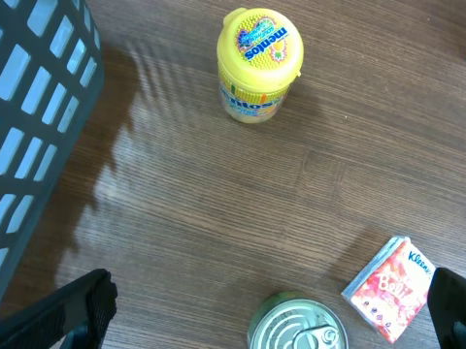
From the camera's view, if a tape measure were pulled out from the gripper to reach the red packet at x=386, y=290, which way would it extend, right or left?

Right

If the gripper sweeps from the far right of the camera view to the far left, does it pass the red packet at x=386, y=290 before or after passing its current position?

Before

